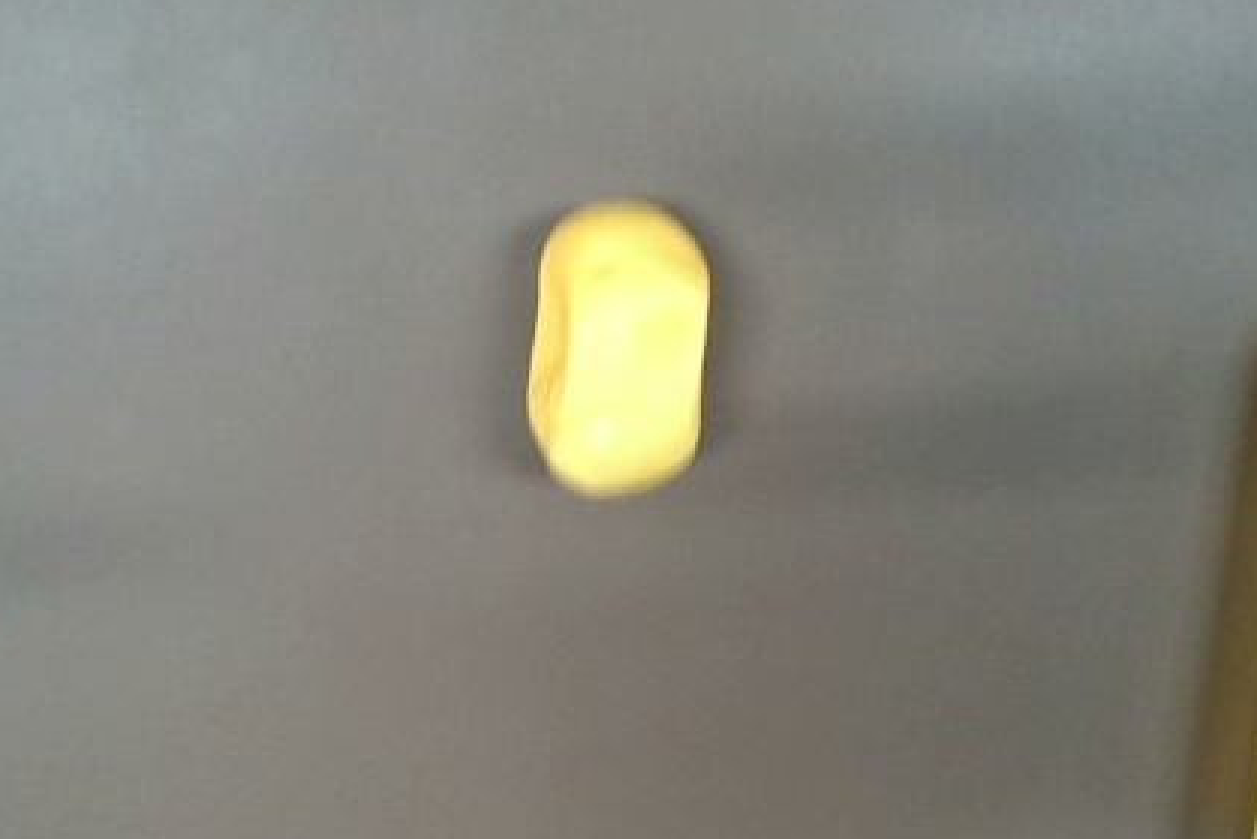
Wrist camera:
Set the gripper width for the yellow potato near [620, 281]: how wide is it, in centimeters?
5.0cm.
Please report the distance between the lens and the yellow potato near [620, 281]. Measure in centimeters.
33.9cm.
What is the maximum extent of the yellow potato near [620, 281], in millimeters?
89mm.
